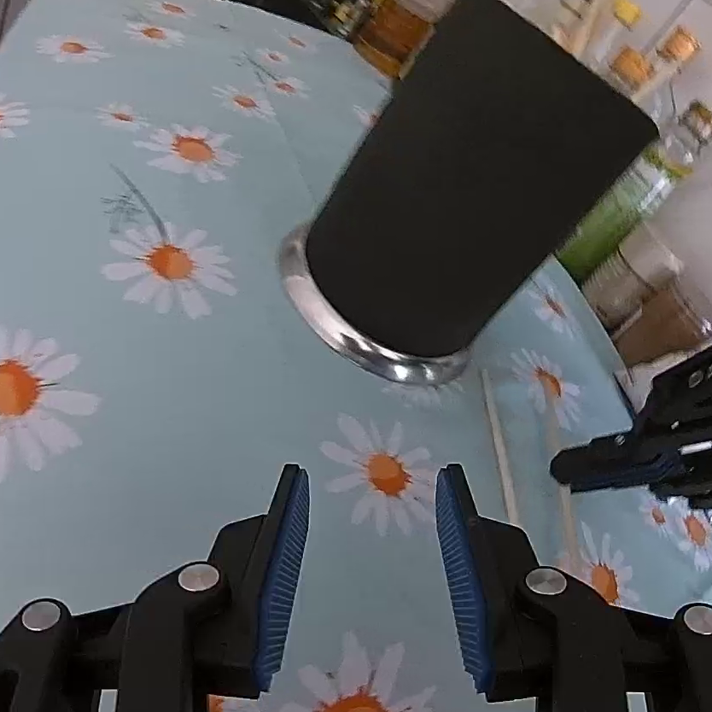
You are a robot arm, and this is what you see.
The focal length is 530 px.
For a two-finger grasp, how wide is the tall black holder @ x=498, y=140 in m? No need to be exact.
0.09 m.
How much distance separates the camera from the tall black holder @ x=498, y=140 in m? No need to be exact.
0.18 m.
